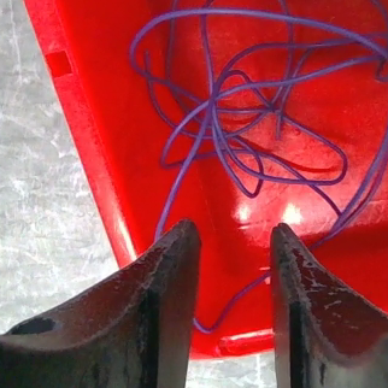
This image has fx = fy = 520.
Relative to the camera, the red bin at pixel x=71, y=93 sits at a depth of 0.158 m.
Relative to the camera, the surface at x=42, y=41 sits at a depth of 0.154 m.
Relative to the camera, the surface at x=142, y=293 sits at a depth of 0.092 m.
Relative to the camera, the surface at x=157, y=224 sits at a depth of 0.186 m.
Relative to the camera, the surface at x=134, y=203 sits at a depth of 0.172 m.
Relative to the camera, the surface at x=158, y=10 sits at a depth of 0.216 m.
